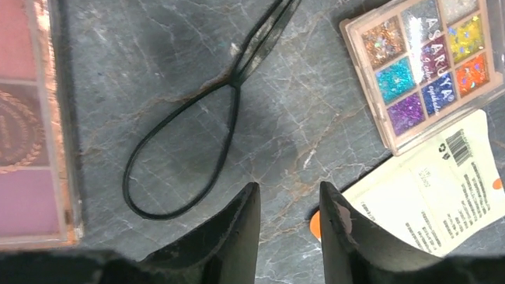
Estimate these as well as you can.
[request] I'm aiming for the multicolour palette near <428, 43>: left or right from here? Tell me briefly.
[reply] From what I can see, right.
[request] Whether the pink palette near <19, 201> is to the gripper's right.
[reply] No.
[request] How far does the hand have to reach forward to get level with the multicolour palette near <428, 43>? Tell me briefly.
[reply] About 1.9 inches along the axis.
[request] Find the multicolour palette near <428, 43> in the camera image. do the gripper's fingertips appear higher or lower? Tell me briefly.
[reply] In the camera image, the gripper's fingertips appear lower than the multicolour palette near <428, 43>.
